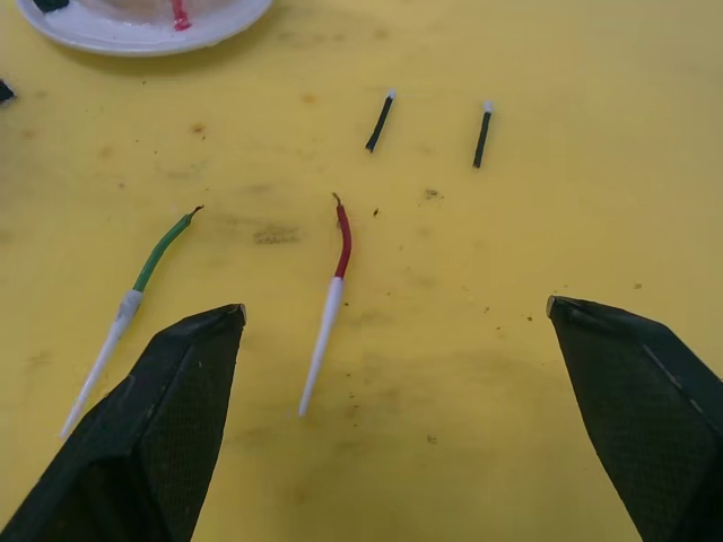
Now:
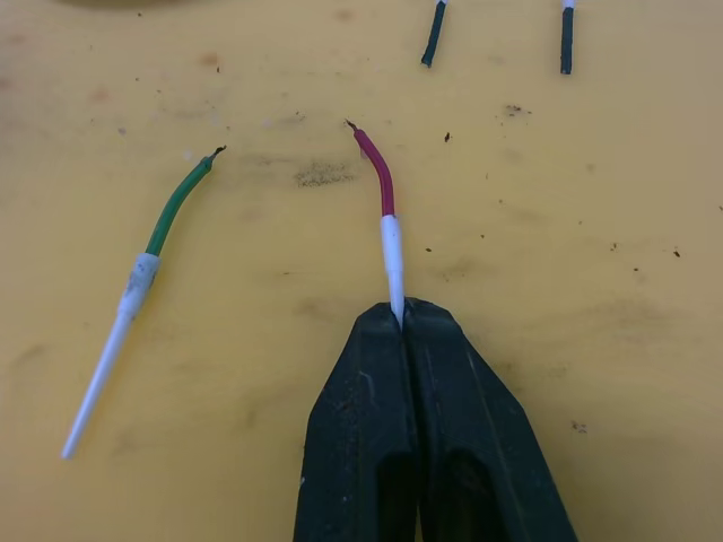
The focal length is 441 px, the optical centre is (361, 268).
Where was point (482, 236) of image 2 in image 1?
[390, 294]
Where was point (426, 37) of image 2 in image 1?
[373, 125]
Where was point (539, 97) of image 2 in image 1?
[452, 185]
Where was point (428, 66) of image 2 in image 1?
[371, 151]
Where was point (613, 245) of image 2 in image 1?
[486, 308]
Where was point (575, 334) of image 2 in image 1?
[444, 374]
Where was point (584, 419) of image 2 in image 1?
[439, 436]
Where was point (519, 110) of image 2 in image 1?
[435, 194]
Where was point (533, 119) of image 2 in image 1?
[445, 203]
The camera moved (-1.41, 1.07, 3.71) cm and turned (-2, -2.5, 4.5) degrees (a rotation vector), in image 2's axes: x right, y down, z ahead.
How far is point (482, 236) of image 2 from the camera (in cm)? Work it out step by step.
Match in image 1: (390, 294)
Lens distortion: small
Corrected for the turn = (390, 294) rotated by (2, 2.5, -4.5) degrees = (411, 276)
Shift in x = 411 - 482 = -71 px
Pixels from centre = 411 - 361 = 50 px
Depth = (focal length * move right - pixels from centre * move ahead) / shift = (441 * (-1.41) - 50 * 3.71) / (-71) = (-621.81 - 185.5) / (-71) = -807.31 / (-71) = 11.4 cm
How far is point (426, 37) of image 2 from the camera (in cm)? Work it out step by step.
Match in image 1: (373, 125)
Lens distortion: small
Corrected for the turn = (373, 125) rotated by (2, 2.5, -4.5) degrees = (381, 106)
Shift in y = 106 - 37 = 69 px
Pixels from centre = 106 - 268 = -162 px
Depth = (focal length * move down - pixels from centre * move ahead) / shift = (441 * 1.07 - (-162) * 3.71) / 69 = (471.87 - (-601.02)) / 69 = 1072.89 / 69 = 15.5 cm
